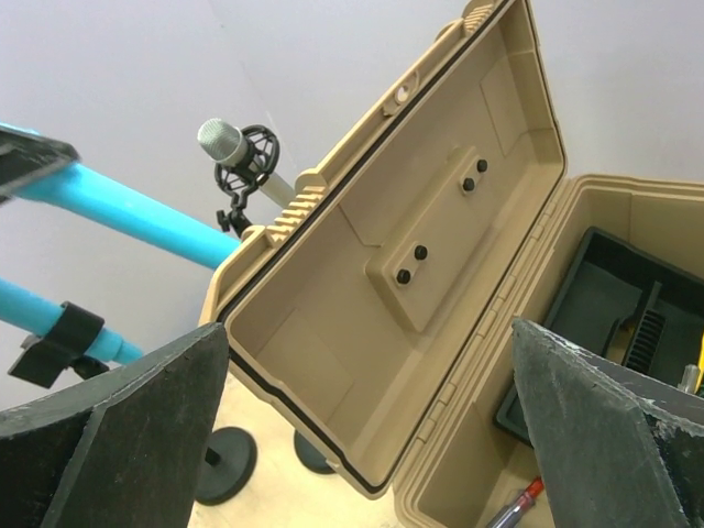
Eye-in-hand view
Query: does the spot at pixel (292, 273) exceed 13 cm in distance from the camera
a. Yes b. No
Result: a
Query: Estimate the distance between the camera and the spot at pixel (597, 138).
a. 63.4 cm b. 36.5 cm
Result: a
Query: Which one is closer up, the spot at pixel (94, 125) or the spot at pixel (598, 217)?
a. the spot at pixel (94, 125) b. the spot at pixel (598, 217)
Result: b
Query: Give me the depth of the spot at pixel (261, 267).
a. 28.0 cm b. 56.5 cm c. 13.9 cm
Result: a
